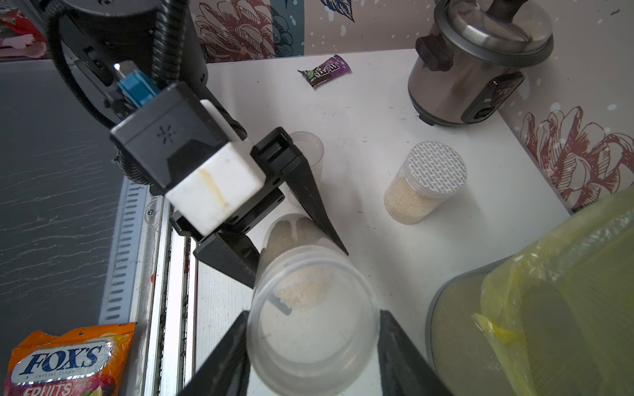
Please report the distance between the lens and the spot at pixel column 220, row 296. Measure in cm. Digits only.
34
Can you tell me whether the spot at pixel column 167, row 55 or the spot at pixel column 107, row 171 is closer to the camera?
spot at pixel column 167, row 55
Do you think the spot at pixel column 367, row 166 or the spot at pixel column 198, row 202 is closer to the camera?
spot at pixel column 198, row 202
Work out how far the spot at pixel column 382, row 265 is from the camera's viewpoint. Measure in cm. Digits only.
38
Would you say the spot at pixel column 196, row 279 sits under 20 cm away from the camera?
No
